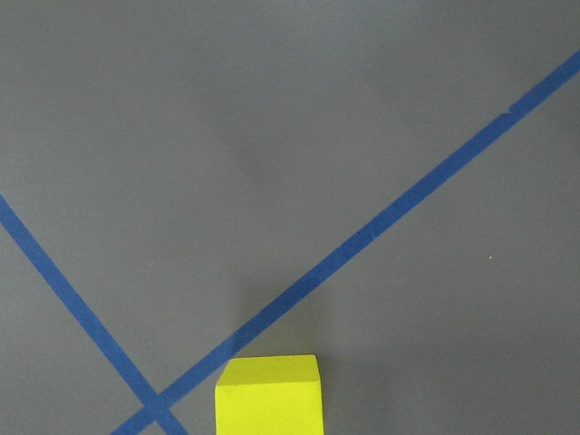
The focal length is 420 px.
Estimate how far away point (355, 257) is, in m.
0.248
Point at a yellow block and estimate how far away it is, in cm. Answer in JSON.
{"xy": [270, 394], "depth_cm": 19.8}
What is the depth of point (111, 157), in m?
0.252
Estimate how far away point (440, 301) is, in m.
0.246
